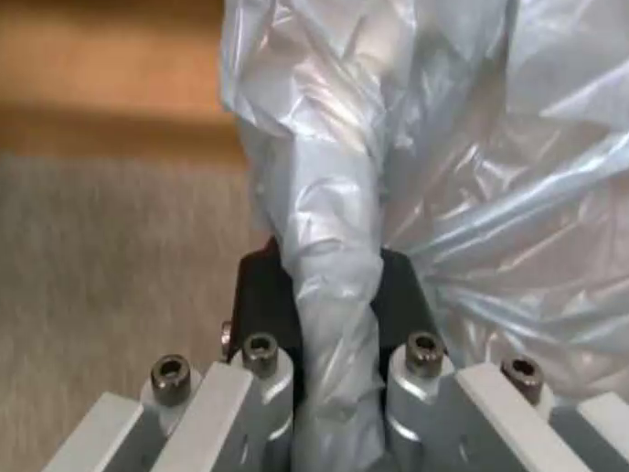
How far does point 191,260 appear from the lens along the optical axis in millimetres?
399

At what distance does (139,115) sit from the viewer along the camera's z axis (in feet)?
1.245

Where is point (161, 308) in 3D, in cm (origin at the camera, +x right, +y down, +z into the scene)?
(-13.3, 4.7, 37.8)

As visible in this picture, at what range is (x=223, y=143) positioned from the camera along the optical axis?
1.352ft

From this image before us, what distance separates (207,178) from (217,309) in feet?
0.335

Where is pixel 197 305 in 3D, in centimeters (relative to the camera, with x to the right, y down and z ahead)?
(-10.3, 4.6, 38.5)

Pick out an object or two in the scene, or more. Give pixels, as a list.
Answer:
- garbage bag (335, 311)

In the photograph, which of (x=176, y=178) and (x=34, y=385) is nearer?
(x=34, y=385)

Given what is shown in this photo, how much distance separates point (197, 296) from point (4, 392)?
160 mm

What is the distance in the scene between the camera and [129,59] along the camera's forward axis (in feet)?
1.310

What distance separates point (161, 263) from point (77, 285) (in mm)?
72

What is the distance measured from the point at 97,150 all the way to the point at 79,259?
0.082m

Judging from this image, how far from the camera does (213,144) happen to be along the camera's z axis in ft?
1.356

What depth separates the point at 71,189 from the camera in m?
0.402

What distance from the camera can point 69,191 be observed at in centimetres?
40.1

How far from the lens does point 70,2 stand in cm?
41.2

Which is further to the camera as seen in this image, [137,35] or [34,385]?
[137,35]
